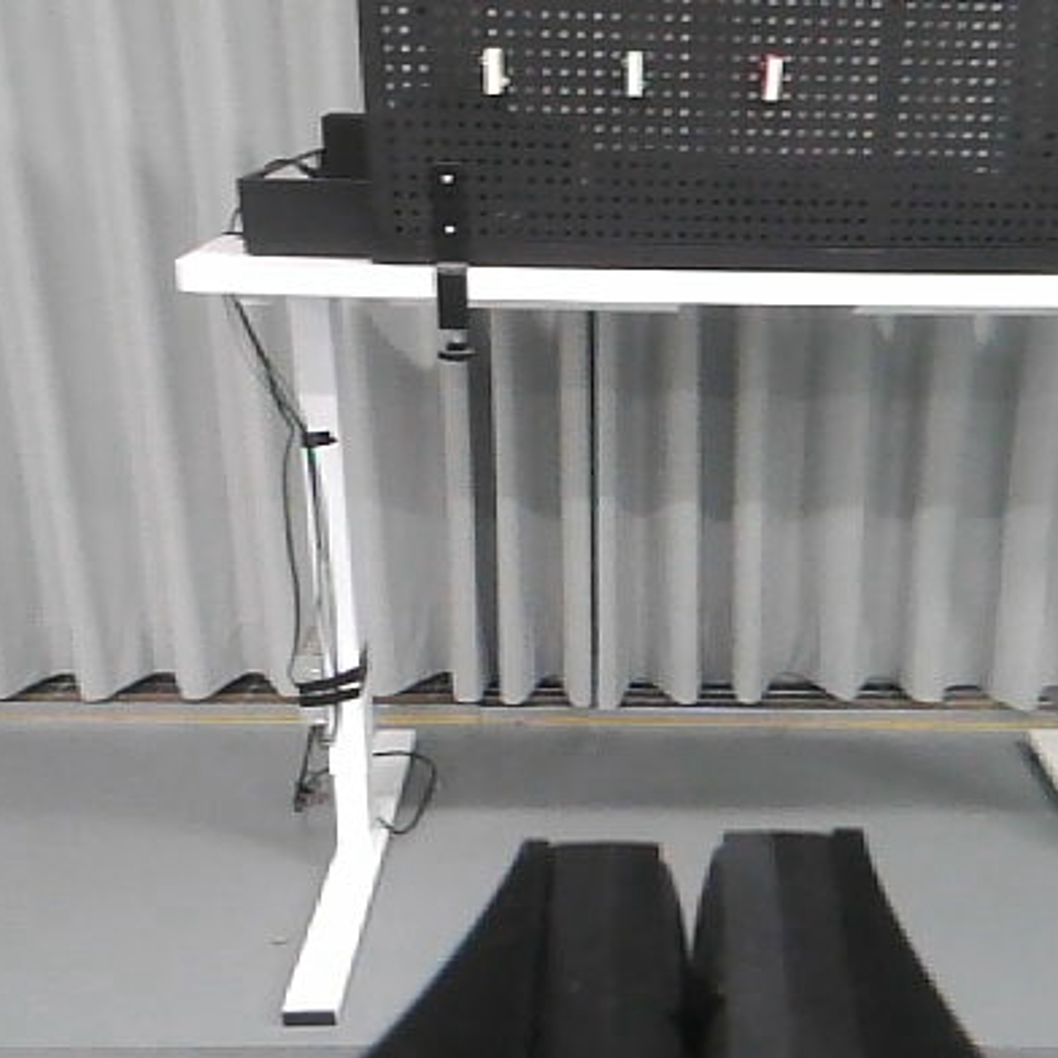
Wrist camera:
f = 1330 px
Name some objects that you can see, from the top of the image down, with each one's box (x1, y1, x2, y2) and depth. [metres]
black box: [238, 113, 375, 256]; 1.280 m
white pole stand: [281, 300, 413, 1026]; 1.759 m

